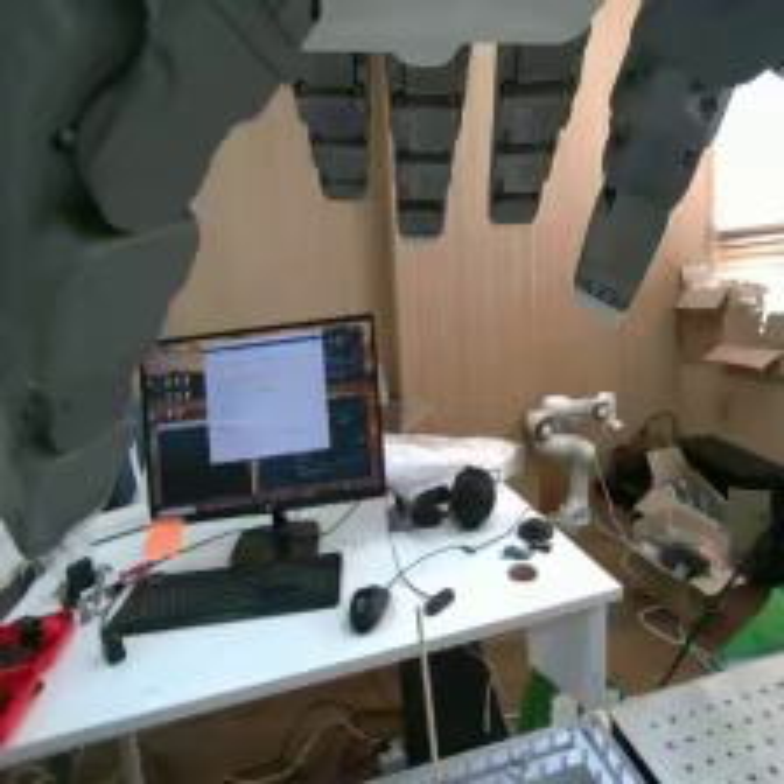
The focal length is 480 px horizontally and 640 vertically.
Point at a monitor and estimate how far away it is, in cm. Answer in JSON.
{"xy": [274, 421], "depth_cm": 108.4}
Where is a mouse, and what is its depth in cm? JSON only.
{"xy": [369, 607], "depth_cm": 80.2}
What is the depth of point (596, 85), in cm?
291.5
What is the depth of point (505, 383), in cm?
295.6
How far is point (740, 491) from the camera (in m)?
2.034
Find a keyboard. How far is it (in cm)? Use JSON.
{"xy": [155, 603], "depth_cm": 89.7}
